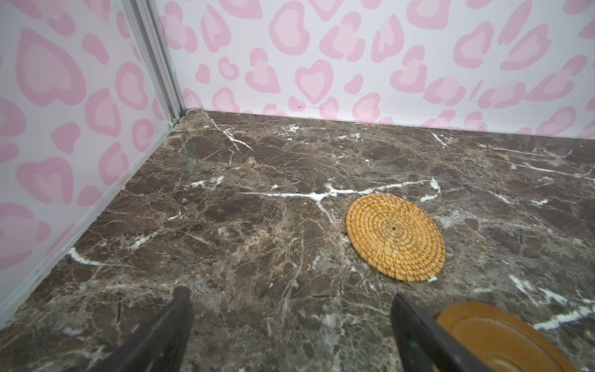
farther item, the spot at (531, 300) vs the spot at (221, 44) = spot at (221, 44)
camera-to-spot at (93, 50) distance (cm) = 28.9
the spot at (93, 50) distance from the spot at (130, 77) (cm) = 6.4
